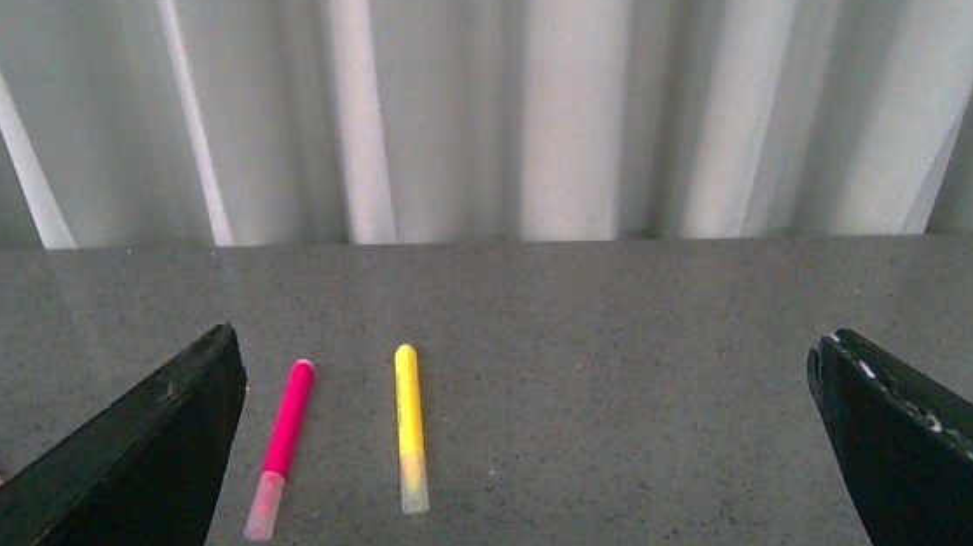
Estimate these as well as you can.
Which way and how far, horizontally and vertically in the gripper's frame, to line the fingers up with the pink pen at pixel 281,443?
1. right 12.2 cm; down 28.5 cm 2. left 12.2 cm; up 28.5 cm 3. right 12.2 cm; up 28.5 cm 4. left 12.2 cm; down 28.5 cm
4.
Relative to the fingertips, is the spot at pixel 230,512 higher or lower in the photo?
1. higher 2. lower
2.
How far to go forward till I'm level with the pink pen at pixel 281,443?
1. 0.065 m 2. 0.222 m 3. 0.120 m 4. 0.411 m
2.
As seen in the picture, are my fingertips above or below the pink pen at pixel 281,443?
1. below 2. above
2.
